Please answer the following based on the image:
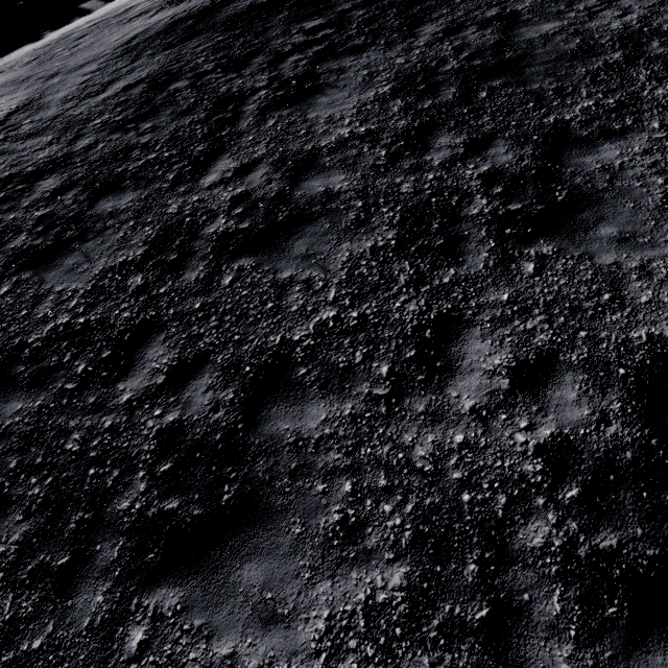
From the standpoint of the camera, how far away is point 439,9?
8078 millimetres

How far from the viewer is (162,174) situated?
6.72 metres

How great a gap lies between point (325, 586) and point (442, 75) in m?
8.66

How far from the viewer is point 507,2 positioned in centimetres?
769

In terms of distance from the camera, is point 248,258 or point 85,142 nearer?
point 248,258

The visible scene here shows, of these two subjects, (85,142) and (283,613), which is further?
(85,142)

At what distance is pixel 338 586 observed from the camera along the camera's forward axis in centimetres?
303

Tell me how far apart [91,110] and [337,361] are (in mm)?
10014

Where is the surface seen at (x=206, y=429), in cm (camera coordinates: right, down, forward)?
(-150, 112, 392)

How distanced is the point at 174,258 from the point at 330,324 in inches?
117

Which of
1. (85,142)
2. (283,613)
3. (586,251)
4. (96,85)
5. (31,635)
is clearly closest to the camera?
(283,613)

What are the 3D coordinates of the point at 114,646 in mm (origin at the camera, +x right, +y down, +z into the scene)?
(-2051, 2917, 3117)

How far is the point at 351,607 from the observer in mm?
2939

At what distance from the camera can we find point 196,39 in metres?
9.83

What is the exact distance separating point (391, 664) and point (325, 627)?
0.60m

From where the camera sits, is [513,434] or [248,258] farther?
[248,258]

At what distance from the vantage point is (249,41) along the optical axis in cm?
910

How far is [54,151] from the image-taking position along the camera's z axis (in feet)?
26.1

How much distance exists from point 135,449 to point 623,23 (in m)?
11.3

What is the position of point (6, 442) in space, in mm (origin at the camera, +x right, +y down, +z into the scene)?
(-4194, 1385, 4281)

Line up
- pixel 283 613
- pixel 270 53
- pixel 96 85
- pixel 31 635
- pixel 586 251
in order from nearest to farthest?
1. pixel 283 613
2. pixel 31 635
3. pixel 586 251
4. pixel 270 53
5. pixel 96 85

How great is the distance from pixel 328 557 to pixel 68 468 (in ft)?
10.7

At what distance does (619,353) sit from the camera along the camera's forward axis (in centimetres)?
359
